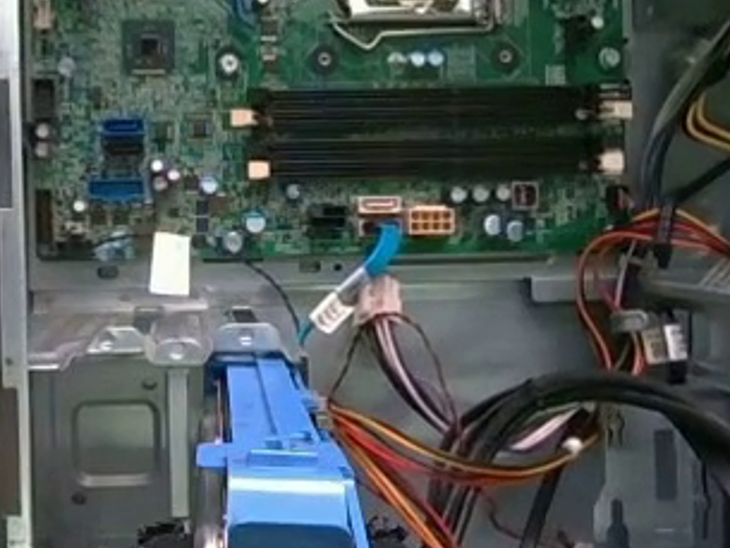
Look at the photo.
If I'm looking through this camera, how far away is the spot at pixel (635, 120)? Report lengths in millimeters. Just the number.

419

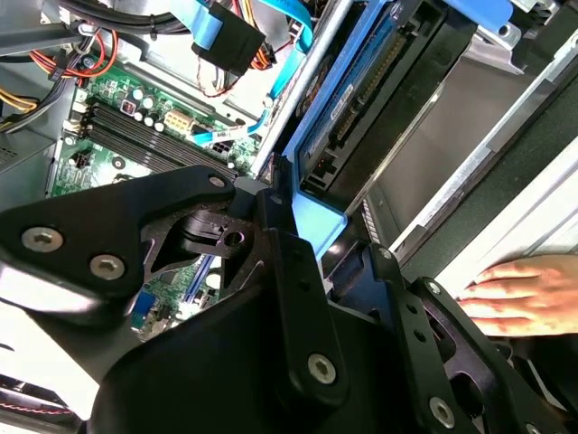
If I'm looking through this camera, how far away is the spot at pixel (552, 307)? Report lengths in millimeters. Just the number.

353

